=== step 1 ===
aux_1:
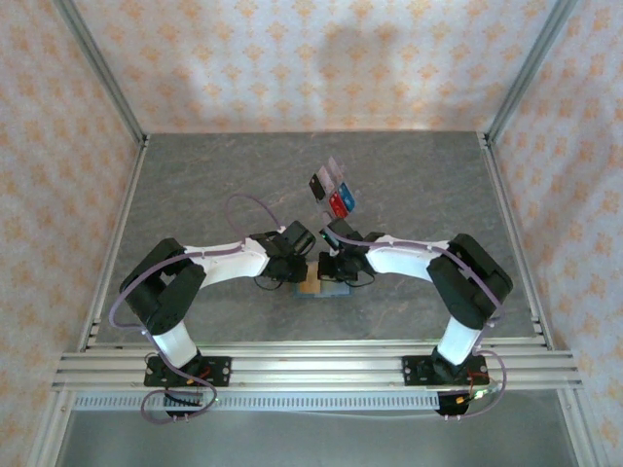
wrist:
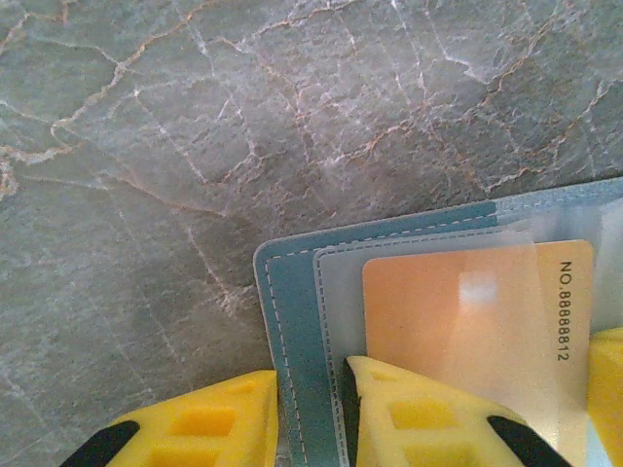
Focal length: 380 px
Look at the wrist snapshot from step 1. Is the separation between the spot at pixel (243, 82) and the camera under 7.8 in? yes
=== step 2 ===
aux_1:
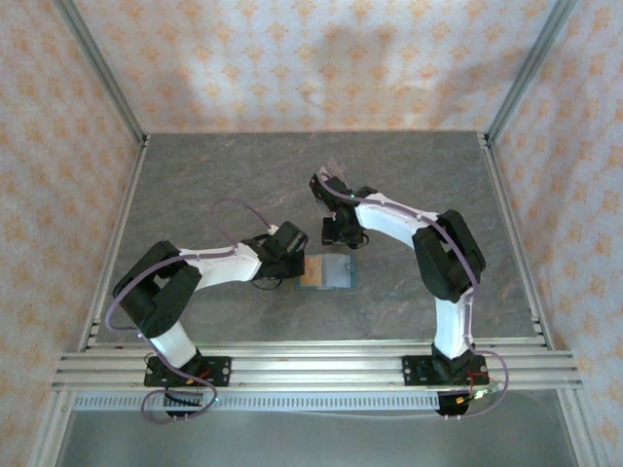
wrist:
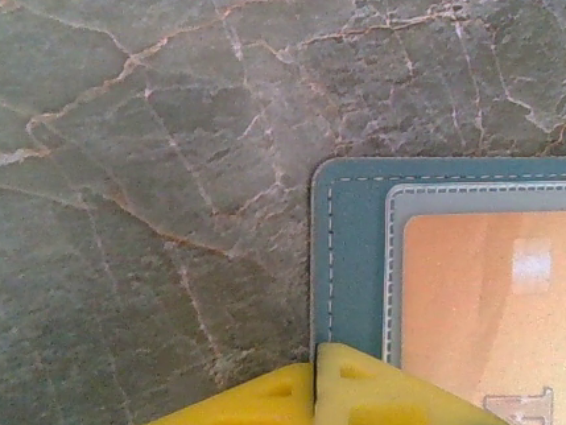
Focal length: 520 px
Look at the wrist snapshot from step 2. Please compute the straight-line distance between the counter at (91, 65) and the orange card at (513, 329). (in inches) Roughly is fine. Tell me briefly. Somewhere around 4 in.
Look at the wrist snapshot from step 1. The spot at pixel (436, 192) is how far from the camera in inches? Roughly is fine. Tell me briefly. That's 4 in.
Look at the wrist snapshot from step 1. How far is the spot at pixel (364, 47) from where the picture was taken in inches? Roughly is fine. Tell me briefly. It's 3 in away.
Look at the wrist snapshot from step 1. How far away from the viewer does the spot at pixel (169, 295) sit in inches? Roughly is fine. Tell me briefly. 3 in.
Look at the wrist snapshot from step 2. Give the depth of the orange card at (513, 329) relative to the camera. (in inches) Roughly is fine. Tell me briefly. About 4 in from the camera.
